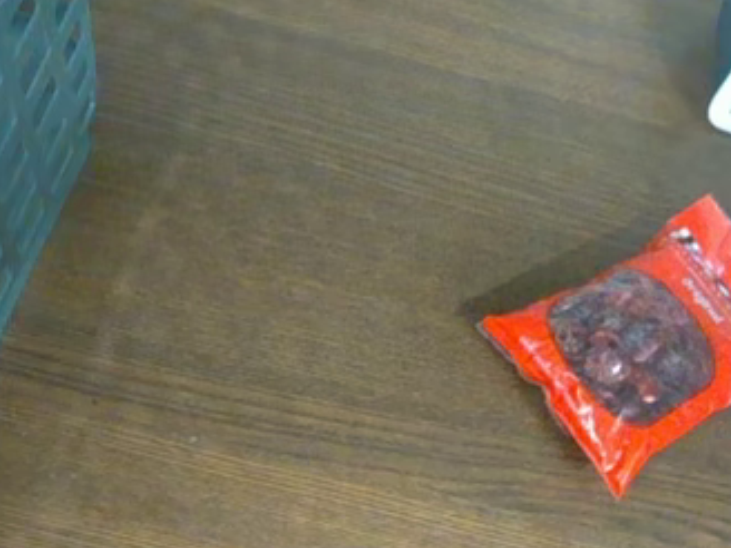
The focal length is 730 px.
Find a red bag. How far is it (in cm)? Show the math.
Pixel: (645, 348)
Edge pixels: (604, 271), (703, 420)
Apparent size = sqrt((703 - 604)^2 + (420 - 271)^2) = 179 px
Physical size: about 9.4 cm
Depth = focal length * physical size / apparent size = 730 * 9.4 / 179 = 38.3 cm
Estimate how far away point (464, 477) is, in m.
0.373
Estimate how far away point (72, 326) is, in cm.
37.5
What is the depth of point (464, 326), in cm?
40.7
